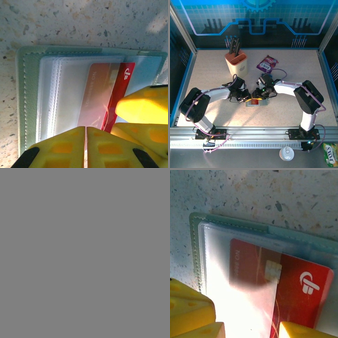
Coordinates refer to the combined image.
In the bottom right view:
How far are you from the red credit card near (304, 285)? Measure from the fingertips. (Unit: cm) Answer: I'd put it at 3.6 cm.
